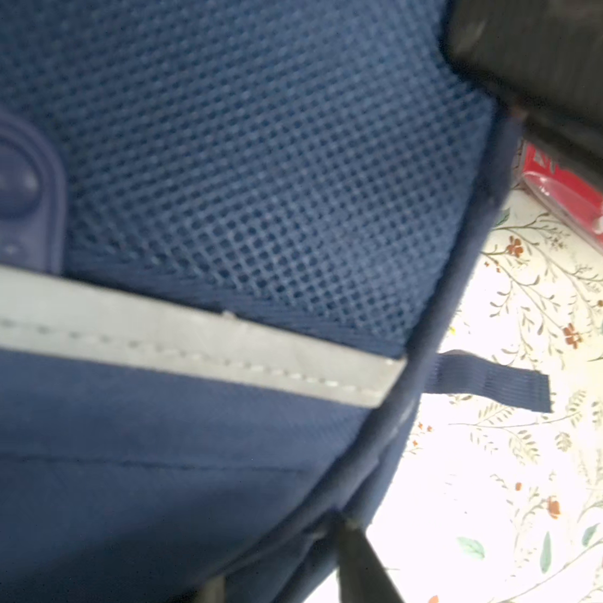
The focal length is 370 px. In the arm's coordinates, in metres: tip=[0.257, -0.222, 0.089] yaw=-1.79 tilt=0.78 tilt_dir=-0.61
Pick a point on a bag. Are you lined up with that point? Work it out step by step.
Bag: pixel (272, 251)
Spot straight below the gripper: (212, 491)
Gap right in the picture ≈ -0.018 m (measured in the arm's xy plane; from this camera angle, the point appears right of the landing spot)
Gap up in the picture ≈ 0.052 m
Picture right, in the arm's axes = (cos(yaw), sin(yaw)) = (cos(-1.79), sin(-1.79)) = (-0.217, -0.976)
Picture up, in the arm's axes = (-sin(yaw), cos(yaw)) = (0.976, -0.217)
Move = gap right × picture right + gap up × picture up = -0.018 × (-0.217, -0.976) + 0.052 × (0.976, -0.217) = (0.055, 0.006) m
Target = tip + move = (0.257, -0.222) + (0.055, 0.006) = (0.312, -0.216) m
Distance to move = √(0.055² + 0.006²) = 0.055 m
Lined up (within 0.02 m)? 0.055 ≥ 0.02, so no
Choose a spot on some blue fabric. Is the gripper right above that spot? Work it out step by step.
Blue fabric: pixel (461, 373)
Spot straight below the gripper: (212, 491)
Gap right in the picture ≈ 0.148 m
Gap up in the picture ≈ 0.056 m
Picture right, in the arm's axes = (cos(yaw), sin(yaw)) = (cos(-1.79), sin(-1.79)) = (-0.217, -0.976)
Picture up, in the arm's axes = (-sin(yaw), cos(yaw)) = (0.976, -0.217)
Move = gap right × picture right + gap up × picture up = 0.148 × (-0.217, -0.976) + 0.056 × (0.976, -0.217) = (0.023, -0.157) m
Target = tip + move = (0.257, -0.222) + (0.023, -0.157) = (0.280, -0.379) m
Distance to move = √(0.023² + (-0.157)²) = 0.159 m
Lined up (within 0.02 m)? 0.159 ≥ 0.02, so no
